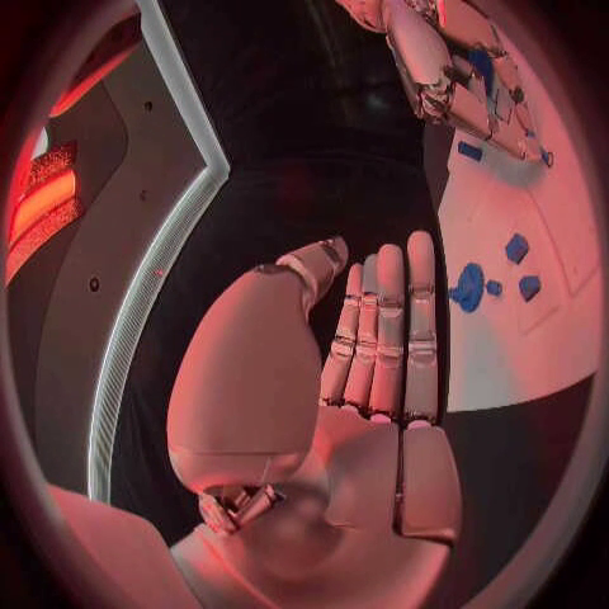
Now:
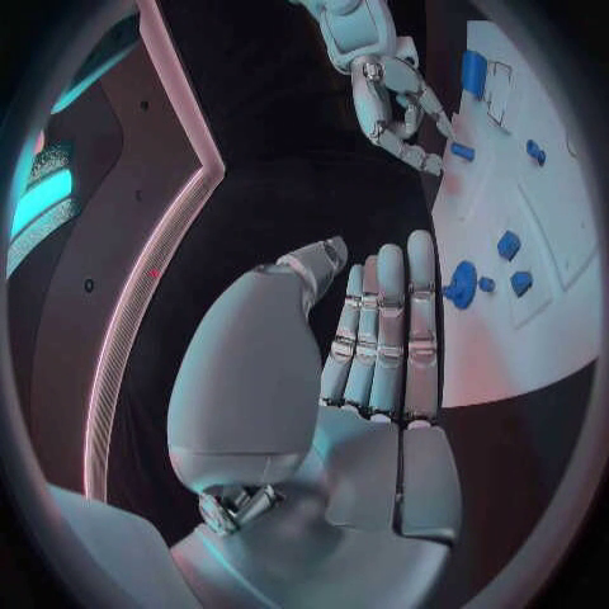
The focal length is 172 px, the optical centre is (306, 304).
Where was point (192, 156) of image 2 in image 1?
[196, 156]
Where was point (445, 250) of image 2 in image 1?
[452, 251]
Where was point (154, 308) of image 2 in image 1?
[158, 308]
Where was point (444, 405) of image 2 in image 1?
[449, 409]
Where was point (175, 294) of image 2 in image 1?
[180, 294]
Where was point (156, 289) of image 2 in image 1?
[161, 289]
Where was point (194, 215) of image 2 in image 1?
[199, 215]
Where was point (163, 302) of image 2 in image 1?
[167, 302]
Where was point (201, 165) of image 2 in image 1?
[205, 165]
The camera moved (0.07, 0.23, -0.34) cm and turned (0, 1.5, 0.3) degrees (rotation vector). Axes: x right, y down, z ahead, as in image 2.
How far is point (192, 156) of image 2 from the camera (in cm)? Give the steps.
In image 1: (196, 156)
Lens distortion: too large to triangulate
Depth ≈ 121.1 cm
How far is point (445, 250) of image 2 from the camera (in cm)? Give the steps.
In image 1: (452, 251)
Lens distortion: too large to triangulate
Depth ≈ 28.9 cm
